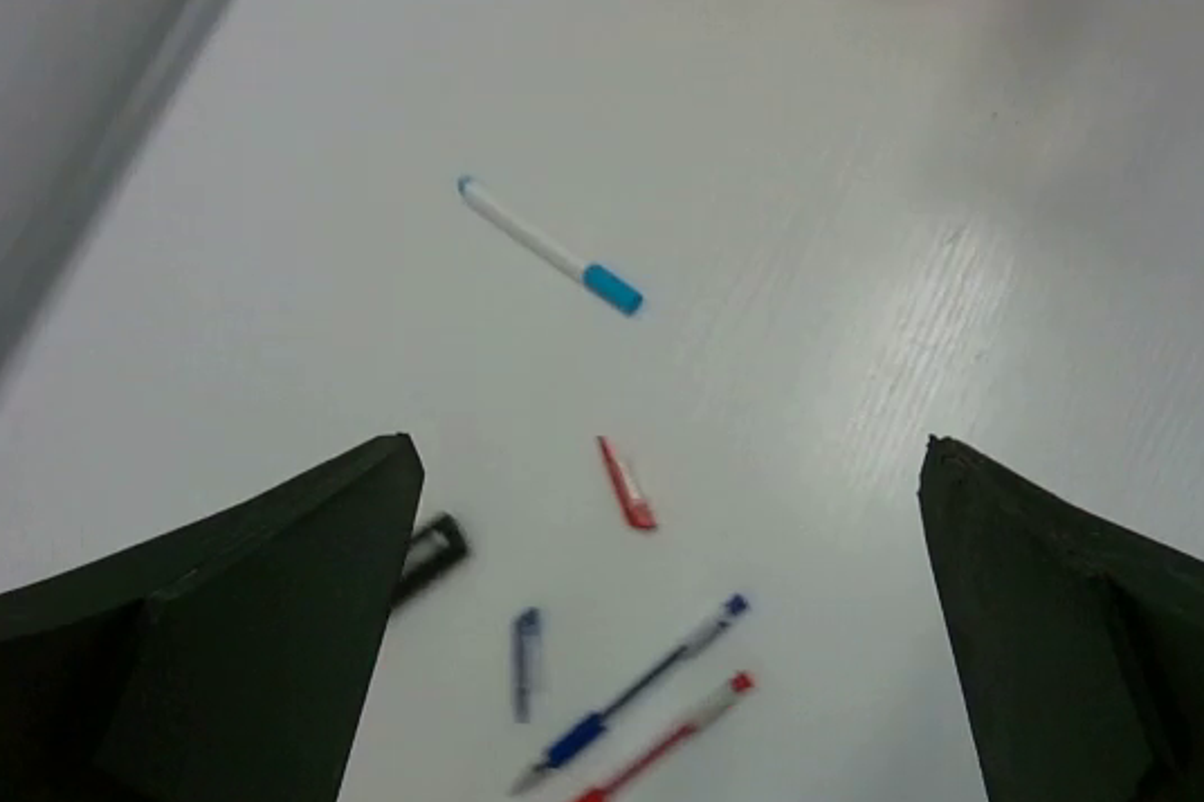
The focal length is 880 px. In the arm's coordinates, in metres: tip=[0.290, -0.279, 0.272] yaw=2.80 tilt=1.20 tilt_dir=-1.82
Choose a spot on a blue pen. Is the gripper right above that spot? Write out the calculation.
Blue pen: at (589, 728)
Going straight down, the gripper lands at: (825, 564)
Error right in the image ≈ -0.108 m
Error up in the image ≈ -0.068 m
Image right, in the arm's axes = (cos(yaw), sin(yaw)) = (cos(2.80), sin(2.80)) = (-0.942, 0.335)
Image up, in the arm's axes = (-sin(yaw), cos(yaw)) = (-0.335, -0.942)
Move = error right × image right + error up × image up = -0.108 × (-0.942, 0.335) + (-0.068) × (-0.335, -0.942) = (0.125, 0.028) m
New position = tip + move = (0.290, -0.279) + (0.125, 0.028) = (0.415, -0.251) m
Length of the move = √(0.125² + 0.028²) = 0.128 m
Lined up (within 0.02 m)? 0.128 ≥ 0.02, so no
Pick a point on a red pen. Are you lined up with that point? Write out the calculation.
Red pen: at (594, 800)
Going straight down, the gripper lands at: (825, 564)
Error right in the image ≈ -0.106 m
Error up in the image ≈ -0.098 m
Image right, in the arm's axes = (cos(yaw), sin(yaw)) = (cos(2.80), sin(2.80)) = (-0.942, 0.335)
Image up, in the arm's axes = (-sin(yaw), cos(yaw)) = (-0.335, -0.942)
Move = error right × image right + error up × image up = -0.106 × (-0.942, 0.335) + (-0.098) × (-0.335, -0.942) = (0.133, 0.057) m
New position = tip + move = (0.290, -0.279) + (0.133, 0.057) = (0.423, -0.222) m
Length of the move = √(0.133² + 0.057²) = 0.145 m
Lined up (within 0.02 m)? 0.145 ≥ 0.02, so no
